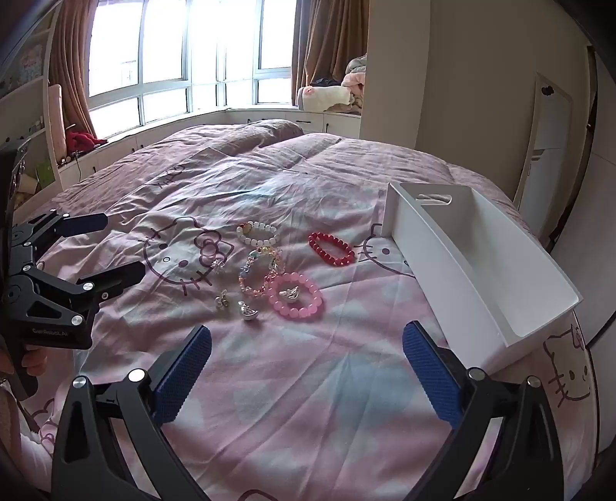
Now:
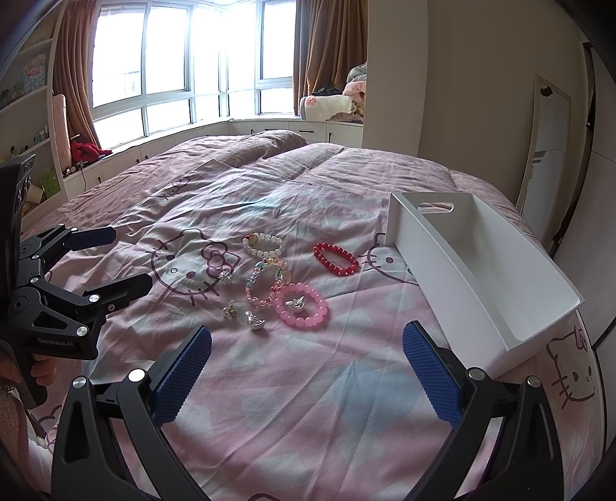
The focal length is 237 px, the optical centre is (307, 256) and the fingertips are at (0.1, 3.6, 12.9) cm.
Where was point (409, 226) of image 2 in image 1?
[407, 217]
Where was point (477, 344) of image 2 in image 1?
[475, 339]
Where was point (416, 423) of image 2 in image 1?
[412, 419]
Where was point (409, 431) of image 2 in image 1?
[405, 427]
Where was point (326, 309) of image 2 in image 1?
[321, 300]
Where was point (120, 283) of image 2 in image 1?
[114, 271]
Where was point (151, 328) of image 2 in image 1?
[142, 319]
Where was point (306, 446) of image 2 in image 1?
[299, 441]
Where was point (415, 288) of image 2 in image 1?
[412, 280]
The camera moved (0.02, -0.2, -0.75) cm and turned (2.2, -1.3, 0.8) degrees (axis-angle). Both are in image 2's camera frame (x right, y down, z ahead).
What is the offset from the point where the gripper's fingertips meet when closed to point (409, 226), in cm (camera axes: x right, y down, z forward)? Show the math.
Match in image 1: (407, 217)
Lens distortion: small
Corrected for the turn = (407, 217) rotated by (-2.2, 1.3, -0.8) degrees = (412, 225)
Disparity in x = 412 − 409 = 3 px, too small to triangulate
Estimated depth ≈ 32.5 cm
Right of the camera ≈ 15.0 cm
Down from the camera ≈ -4.5 cm
From the fingertips = (right, down, depth) − fingertips = (15.0, -4.5, 32.5) − (0.1, 3.6, 12.9) = (14.9, -8.1, 19.6) cm
Would closing now pinch that exact spot? no
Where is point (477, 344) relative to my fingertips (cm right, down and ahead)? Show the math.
Match in image 1: (475, 339)
Lens distortion: too large to triangulate
Estimated depth ≈ 17.5 cm
Right of the camera ≈ 16.6 cm
Down from the camera ≈ 8.5 cm
From the fingertips = (right, down, depth) − fingertips = (16.6, 8.5, 17.5) − (0.1, 3.6, 12.9) = (16.5, 4.9, 4.6) cm
Would closing now pinch that exact spot? no
